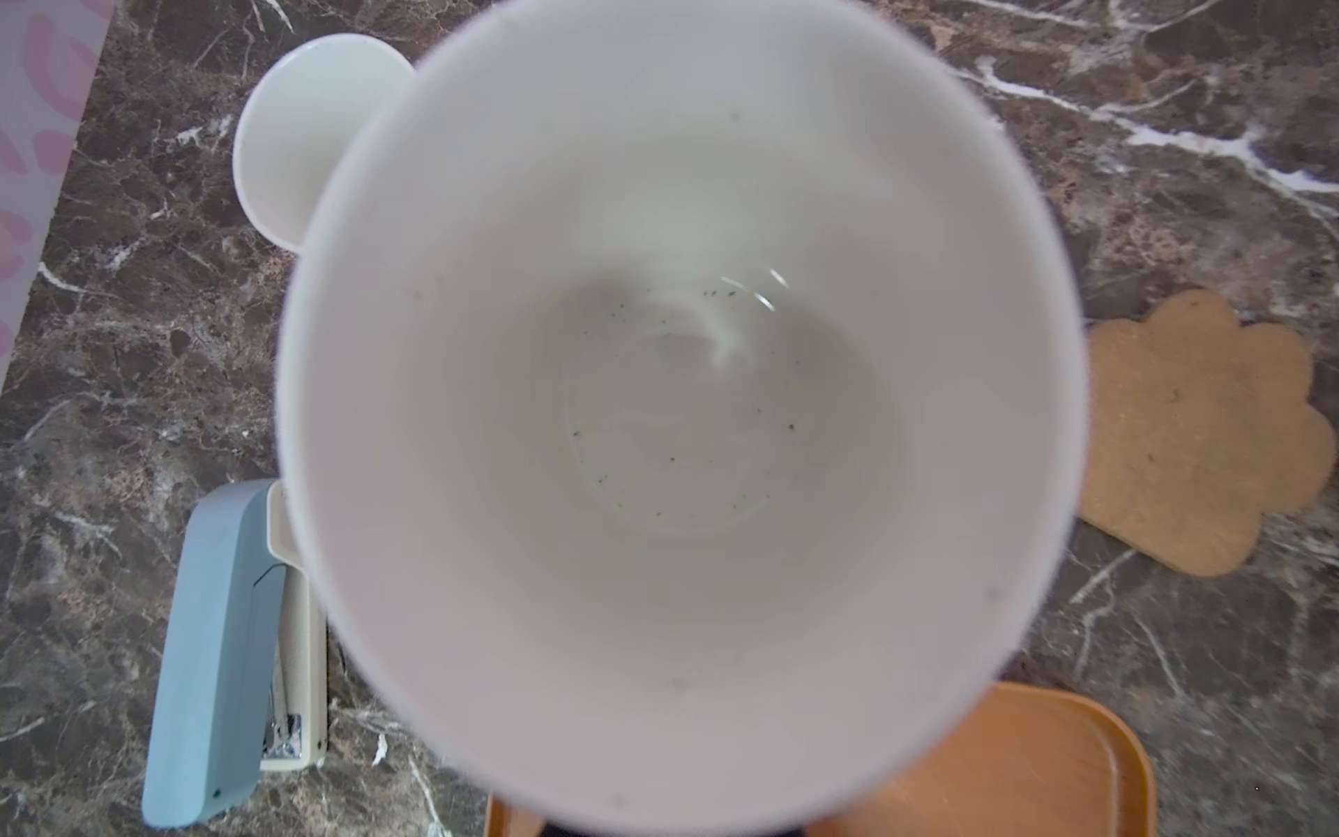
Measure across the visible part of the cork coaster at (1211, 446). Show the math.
True size ≈ 12.6 cm
Edges: (1203, 575), (1216, 295)
Size in pixels = √((1216 - 1203)² + (575 - 295)²) = 280 px
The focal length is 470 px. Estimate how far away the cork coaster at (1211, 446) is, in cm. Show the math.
Distance = focal length × true size / size in pixels = 470 × 12.6 / 280 = 21.1 cm
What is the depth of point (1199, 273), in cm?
23.7
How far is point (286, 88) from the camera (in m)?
0.19
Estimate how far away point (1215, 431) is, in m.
0.22
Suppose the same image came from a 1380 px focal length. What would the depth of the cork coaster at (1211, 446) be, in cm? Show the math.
Distance = focal length × true size / size in pixels = 1380 × 12.6 / 280 = 62.1 cm
